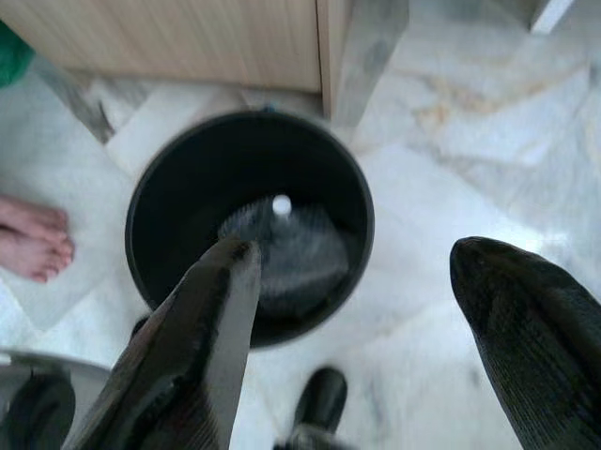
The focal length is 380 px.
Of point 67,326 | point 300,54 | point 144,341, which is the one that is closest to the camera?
point 144,341

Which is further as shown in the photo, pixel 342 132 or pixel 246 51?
pixel 342 132

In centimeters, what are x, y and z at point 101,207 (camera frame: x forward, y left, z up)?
(76.8, 39.4, 2.5)

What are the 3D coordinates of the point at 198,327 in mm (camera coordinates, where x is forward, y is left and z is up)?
(62, 16, -17)

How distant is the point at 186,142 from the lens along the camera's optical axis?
1.484 ft

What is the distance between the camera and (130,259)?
427 millimetres

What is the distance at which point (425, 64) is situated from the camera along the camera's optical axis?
2.526 ft

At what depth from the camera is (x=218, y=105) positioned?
795 mm

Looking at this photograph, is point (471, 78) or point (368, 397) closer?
point (368, 397)

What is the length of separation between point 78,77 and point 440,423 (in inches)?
38.24

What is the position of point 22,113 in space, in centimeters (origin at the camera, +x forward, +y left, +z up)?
(85.9, 61.9, 23.9)

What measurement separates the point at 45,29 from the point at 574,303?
81.4 centimetres

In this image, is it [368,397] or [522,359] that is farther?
[368,397]

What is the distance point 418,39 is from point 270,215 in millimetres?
496

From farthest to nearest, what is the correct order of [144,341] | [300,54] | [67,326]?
1. [67,326]
2. [300,54]
3. [144,341]

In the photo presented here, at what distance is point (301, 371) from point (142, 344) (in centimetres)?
63.1

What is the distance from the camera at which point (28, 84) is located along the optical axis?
87.4cm

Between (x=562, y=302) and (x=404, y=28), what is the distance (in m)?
0.861

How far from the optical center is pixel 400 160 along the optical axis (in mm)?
721

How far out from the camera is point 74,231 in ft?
2.497

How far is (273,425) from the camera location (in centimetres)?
62.9

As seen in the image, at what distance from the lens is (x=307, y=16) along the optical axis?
1.641 feet

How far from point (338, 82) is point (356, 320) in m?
0.447
